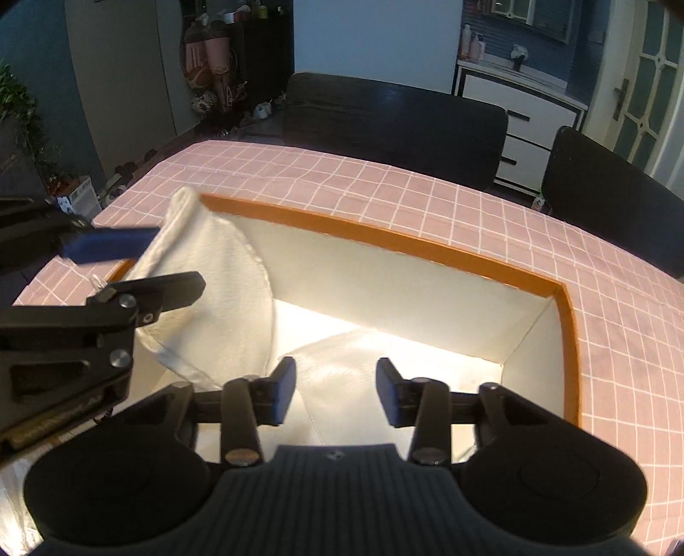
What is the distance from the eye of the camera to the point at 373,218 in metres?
0.41

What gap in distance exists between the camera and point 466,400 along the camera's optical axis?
0.09 metres

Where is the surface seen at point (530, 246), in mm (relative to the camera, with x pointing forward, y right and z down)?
(380, 263, -60)

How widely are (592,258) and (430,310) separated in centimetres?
34.8

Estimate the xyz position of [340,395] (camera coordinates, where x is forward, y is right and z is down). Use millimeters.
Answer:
(238, 2, 81)

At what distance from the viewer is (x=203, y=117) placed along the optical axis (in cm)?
225.2

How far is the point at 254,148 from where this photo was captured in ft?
1.77

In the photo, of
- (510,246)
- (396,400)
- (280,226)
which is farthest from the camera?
(510,246)

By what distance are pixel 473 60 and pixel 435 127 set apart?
156.5 cm

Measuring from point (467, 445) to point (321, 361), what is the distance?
13.1 cm

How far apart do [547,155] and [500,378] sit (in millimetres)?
1793

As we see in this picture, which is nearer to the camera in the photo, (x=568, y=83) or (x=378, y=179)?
(x=378, y=179)

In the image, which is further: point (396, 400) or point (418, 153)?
point (418, 153)

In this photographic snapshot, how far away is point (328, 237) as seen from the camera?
22.3 centimetres

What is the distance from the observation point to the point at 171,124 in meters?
2.08

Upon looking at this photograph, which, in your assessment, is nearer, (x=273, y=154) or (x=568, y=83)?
(x=273, y=154)

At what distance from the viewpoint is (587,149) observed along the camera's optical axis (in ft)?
1.35

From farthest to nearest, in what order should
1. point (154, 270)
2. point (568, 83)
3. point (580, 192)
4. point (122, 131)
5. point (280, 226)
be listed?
point (122, 131)
point (568, 83)
point (580, 192)
point (280, 226)
point (154, 270)

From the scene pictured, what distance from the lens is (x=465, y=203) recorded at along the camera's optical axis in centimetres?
43.8

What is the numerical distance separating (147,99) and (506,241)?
2.52m

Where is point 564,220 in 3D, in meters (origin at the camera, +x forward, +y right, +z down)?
(0.483, 0.423, -0.131)

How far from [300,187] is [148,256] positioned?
13.06 inches

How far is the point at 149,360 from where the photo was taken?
22.2 cm
